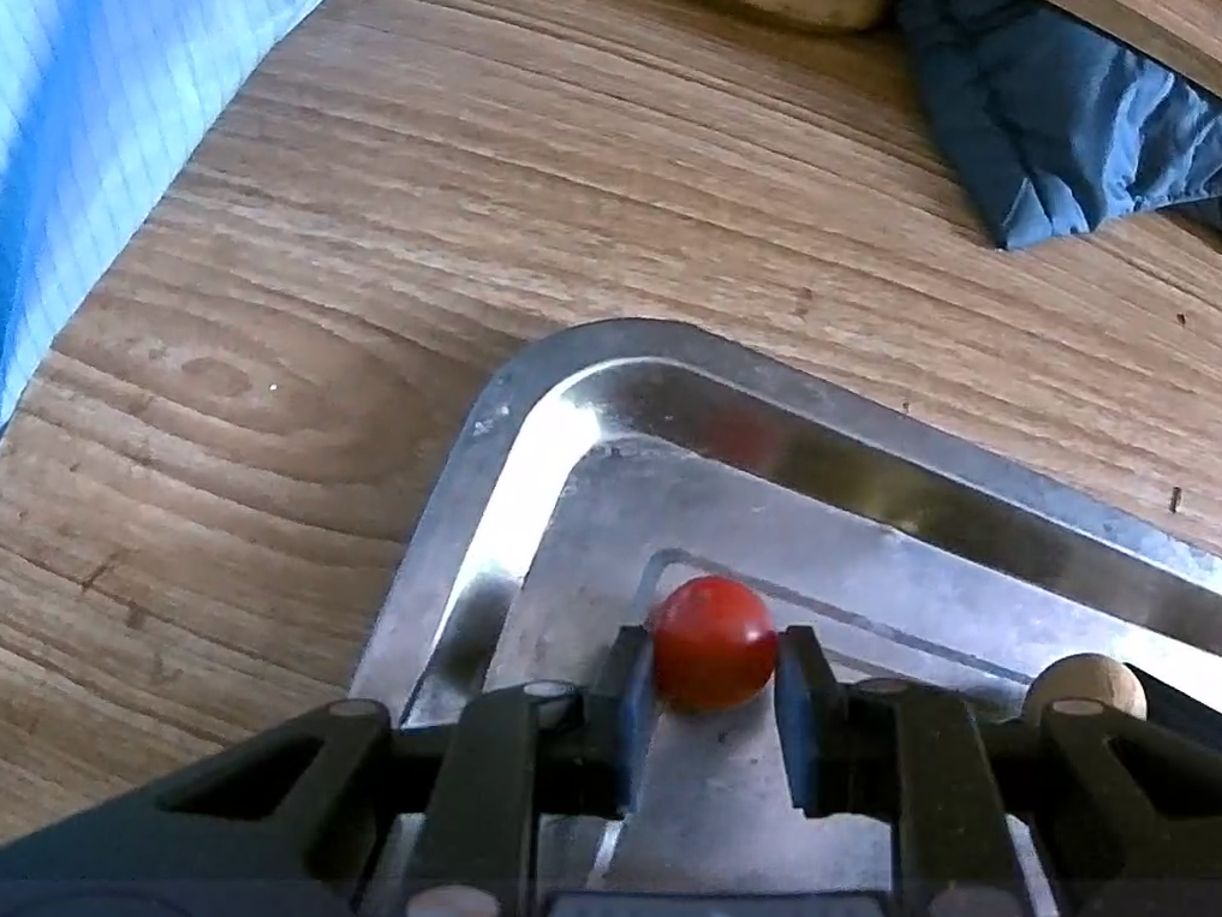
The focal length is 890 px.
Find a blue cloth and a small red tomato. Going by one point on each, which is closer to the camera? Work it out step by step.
Blue cloth: pixel (1063, 130), depth ≈ 22.9 cm
Small red tomato: pixel (709, 629), depth ≈ 14.7 cm
Comparison: 14.7 < 22.9
Closer to the camera: small red tomato
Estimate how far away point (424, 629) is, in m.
0.147
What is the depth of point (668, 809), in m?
0.160
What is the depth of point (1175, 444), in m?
0.233
